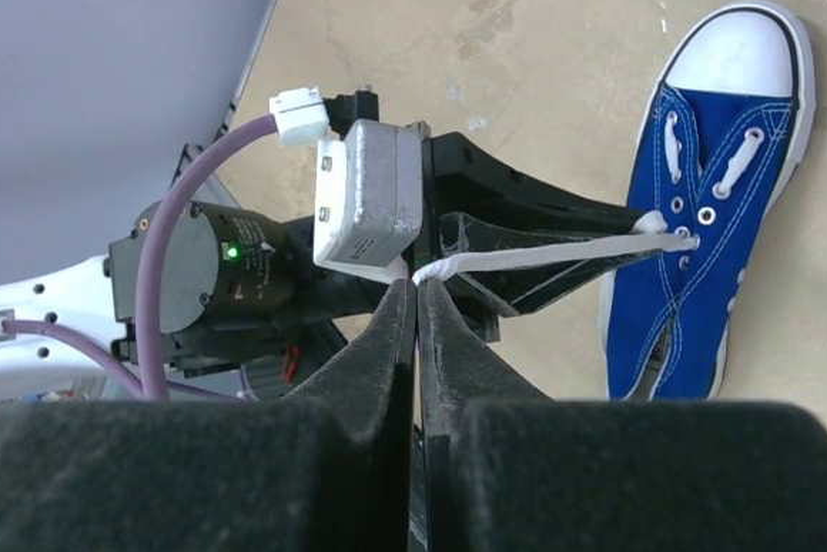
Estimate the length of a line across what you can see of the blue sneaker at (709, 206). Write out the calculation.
Real size ≈ 7.8 cm
Opposite edges: (632, 181), (761, 223)
Apparent size = sqrt((761 - 632)^2 + (223 - 181)^2) = 136 px
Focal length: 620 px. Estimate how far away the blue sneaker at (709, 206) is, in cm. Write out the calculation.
Distance = focal length * real size / apparent size = 620 * 7.8 / 136 = 35.6 cm
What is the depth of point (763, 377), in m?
0.36
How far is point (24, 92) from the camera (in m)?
0.64
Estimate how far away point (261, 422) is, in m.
0.03
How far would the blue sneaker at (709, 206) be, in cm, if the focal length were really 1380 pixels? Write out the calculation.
Distance = focal length * real size / apparent size = 1380 * 7.8 / 136 = 79.1 cm
